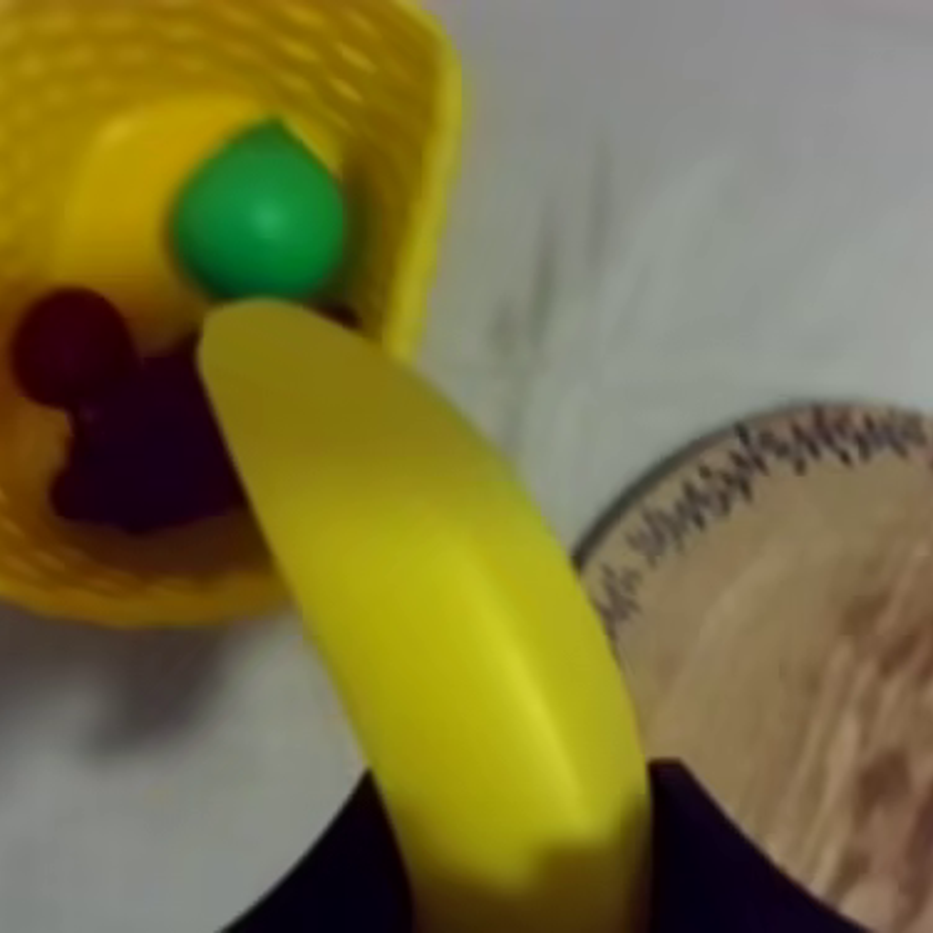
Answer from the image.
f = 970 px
- Please work out how wide the green fruit is.
1. 190 mm
2. 63 mm
3. 110 mm
4. 330 mm
- 2
- What's the camera's distance to the yellow basket?
1. 668 mm
2. 153 mm
3. 320 mm
- 3
